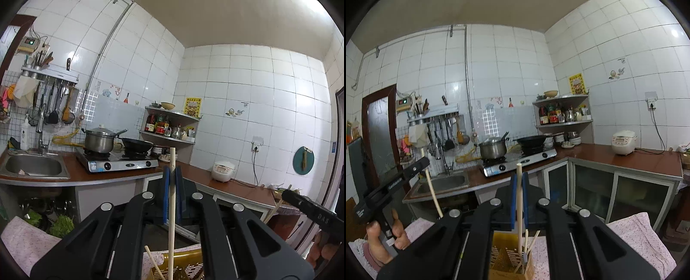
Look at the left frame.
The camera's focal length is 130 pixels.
With the spot at pixel <252, 142> as zero, what's the depth of the white wall tiles located at <151, 86>? Something like 0.29 meters.
Say whether the spot at pixel <159, 220> sits closer to the lens than the spot at pixel <242, 171> does. Return a boolean. True
Report the depth value at the spot at pixel <159, 88>. The spot at pixel <159, 88> sits about 1.83 meters away.
distance camera the spot at pixel <230, 172> Its depth is about 1.22 meters.
Is it the spot at pixel <213, 88> or the spot at pixel <267, 109> that's closer to the camera? The spot at pixel <267, 109> is nearer.
How much is the distance from the white wall tiles located at <151, 86> to the spot at pixel <159, 220>? They're about 1.80 meters apart.
How distant is the spot at pixel <242, 171> from the spot at pixel <252, 142>? Straight line: 0.37 meters.
